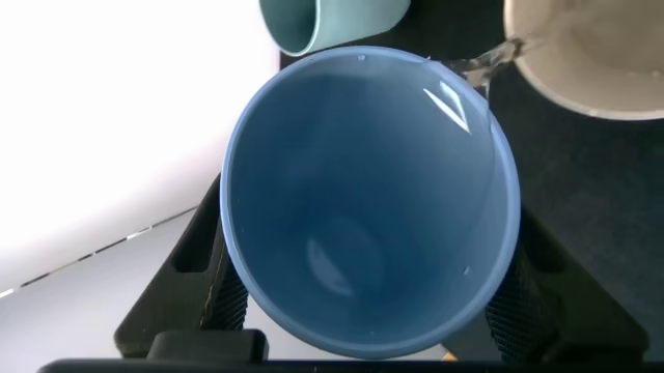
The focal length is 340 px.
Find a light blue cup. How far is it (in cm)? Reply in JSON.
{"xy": [369, 197], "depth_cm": 12.2}
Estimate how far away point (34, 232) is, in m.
0.408
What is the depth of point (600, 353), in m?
0.064
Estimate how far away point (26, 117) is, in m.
0.330
